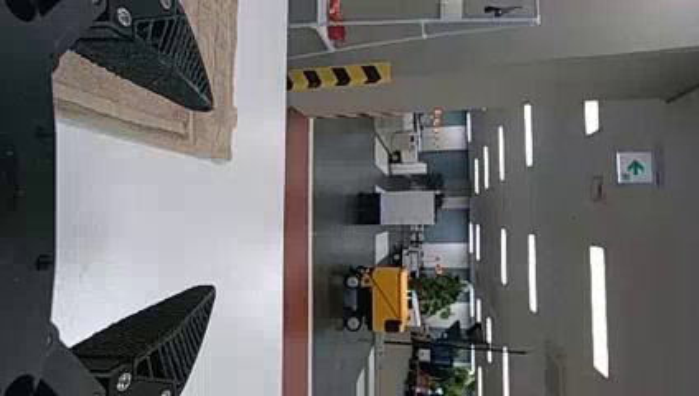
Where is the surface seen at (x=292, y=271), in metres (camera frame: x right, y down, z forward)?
(-0.480, 0.577, 2.758)

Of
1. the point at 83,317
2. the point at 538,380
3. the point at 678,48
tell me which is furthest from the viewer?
the point at 538,380

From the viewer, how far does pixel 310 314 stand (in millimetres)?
3153

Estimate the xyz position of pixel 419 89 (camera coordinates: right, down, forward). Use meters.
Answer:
(0.429, -0.707, 2.375)

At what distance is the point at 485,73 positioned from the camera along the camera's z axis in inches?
82.77

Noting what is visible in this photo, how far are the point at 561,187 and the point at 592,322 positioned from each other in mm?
1724

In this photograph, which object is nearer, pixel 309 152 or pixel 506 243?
pixel 309 152

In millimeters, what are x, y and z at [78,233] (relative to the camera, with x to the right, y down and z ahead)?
(-184, 25, 236)

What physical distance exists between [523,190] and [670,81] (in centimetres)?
466.4

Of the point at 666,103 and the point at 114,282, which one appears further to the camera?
the point at 666,103

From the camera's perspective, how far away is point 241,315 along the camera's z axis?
0.436 metres

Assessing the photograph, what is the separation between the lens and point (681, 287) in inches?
95.18

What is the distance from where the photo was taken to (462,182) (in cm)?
1269.2

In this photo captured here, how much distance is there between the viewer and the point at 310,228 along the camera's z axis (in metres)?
3.181

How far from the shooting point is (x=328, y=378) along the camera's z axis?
365.8cm

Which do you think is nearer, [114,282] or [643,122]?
[114,282]

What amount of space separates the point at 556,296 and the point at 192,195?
18.245ft

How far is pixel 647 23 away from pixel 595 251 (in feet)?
8.077

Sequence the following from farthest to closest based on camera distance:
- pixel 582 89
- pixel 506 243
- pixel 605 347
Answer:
pixel 506 243, pixel 605 347, pixel 582 89

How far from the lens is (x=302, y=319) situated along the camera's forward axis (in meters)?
2.936

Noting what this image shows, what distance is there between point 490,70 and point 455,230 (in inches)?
448.63

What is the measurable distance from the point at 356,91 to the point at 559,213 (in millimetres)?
3727

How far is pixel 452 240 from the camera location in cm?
1294.2
